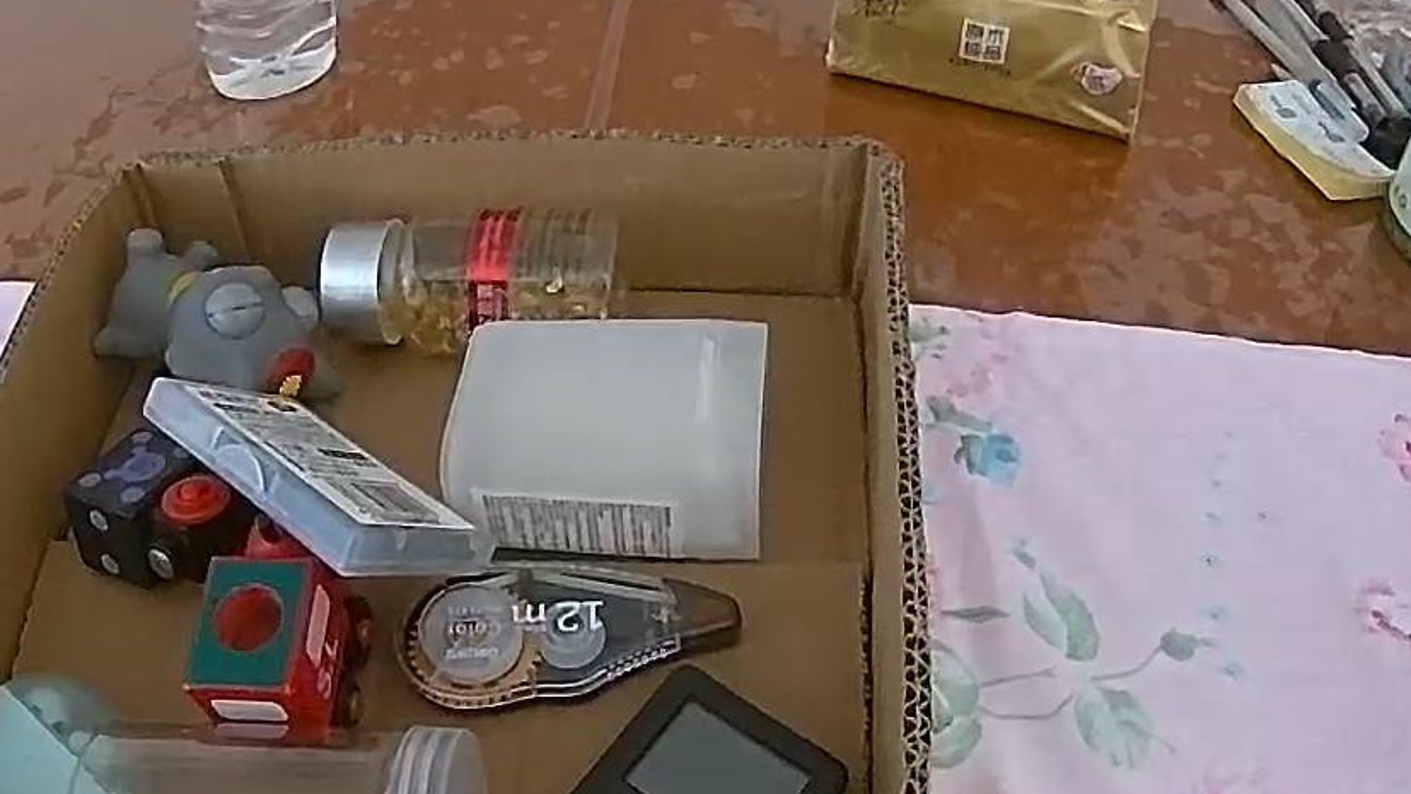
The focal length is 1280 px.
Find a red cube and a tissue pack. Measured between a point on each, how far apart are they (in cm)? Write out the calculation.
Red cube: at (263, 646), depth ~ 27.5 cm
Tissue pack: at (988, 31), depth ~ 47.4 cm
Gap in the image plane ~ 31.4 cm
Depth gap = 47.4 - 27.5 = 19.9 cm
Total distance = sqrt(gap in the image plane**2 + depth gap**2) = sqrt(31.4**2 + 19.9**2) = 37.2 cm
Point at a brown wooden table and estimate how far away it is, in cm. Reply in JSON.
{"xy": [596, 40], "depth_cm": 53.5}
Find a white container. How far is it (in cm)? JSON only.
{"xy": [613, 432], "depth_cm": 32.2}
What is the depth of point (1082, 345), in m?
0.421
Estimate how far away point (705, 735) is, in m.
0.308
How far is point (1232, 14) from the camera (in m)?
0.570
